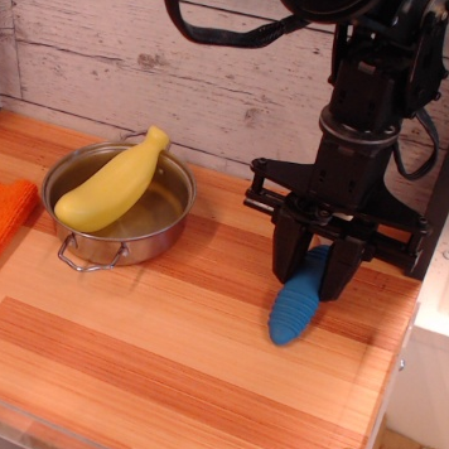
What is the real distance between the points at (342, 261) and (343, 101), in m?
0.093
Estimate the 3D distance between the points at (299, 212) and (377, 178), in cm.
4.6
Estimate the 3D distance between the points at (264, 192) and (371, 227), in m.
0.065
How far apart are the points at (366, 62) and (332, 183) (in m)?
0.067
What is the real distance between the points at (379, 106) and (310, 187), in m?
0.063
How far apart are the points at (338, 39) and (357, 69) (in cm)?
1.7
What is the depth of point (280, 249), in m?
0.449
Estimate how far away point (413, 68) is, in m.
0.349
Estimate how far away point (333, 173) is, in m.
0.404
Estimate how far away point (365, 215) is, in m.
0.408
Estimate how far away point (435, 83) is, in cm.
37.9
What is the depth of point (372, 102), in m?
0.369
